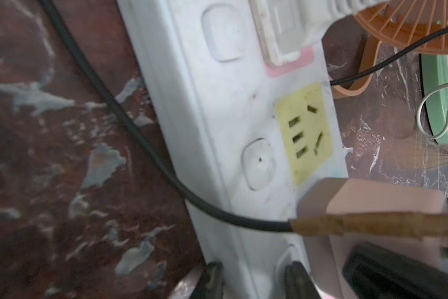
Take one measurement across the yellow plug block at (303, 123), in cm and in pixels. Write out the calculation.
Actual size ≈ 3.4 cm
Edges: (297, 91), (313, 172)
Size in the image = sqrt((313 - 297)^2 + (172 - 91)^2) = 83 px
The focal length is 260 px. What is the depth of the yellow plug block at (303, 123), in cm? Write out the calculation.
Distance = focal length * actual size / size in the image = 260 * 3.4 / 83 = 10.7 cm
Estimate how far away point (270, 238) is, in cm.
9.3
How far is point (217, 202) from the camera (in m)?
0.084
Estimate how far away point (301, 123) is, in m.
0.108
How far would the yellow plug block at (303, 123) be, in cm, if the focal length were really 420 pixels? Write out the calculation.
Distance = focal length * actual size / size in the image = 420 * 3.4 / 83 = 17.2 cm
